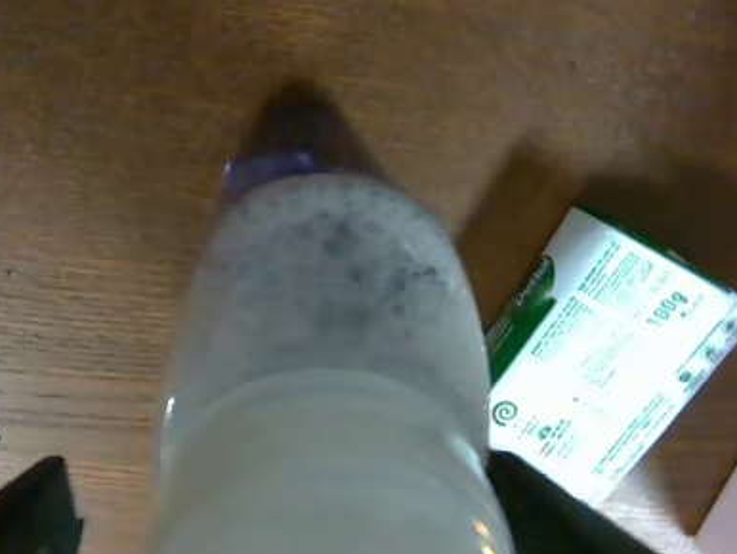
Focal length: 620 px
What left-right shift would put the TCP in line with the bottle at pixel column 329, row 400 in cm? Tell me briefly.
Maybe 0.6 centimetres right.
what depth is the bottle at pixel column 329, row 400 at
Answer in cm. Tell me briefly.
About 7.7 centimetres from the camera.
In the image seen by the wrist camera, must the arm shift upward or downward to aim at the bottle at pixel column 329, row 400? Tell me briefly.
Up, as the camera sees it.
